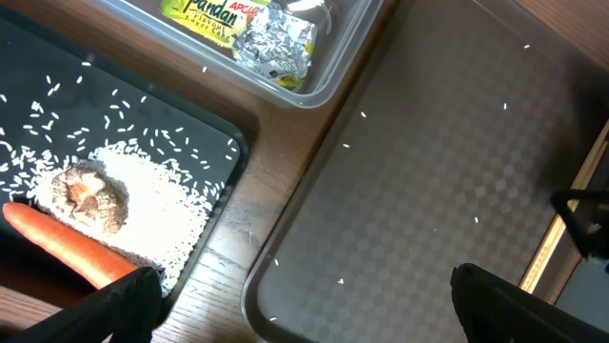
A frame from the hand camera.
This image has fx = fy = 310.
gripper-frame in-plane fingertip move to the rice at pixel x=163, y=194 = Left by 5 in / down by 3 in
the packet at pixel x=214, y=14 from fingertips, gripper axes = Left by 3 in / up by 3 in / forward by 9 in
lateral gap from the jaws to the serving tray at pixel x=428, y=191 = Right by 5 in
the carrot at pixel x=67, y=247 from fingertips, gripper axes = Left by 8 in / down by 4 in / forward by 5 in
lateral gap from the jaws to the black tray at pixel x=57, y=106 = Left by 8 in
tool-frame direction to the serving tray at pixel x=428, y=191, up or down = Down
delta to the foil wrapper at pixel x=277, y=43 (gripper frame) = Left by 1 in / up by 2 in / forward by 9 in
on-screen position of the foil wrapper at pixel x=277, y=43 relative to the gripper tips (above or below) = Above
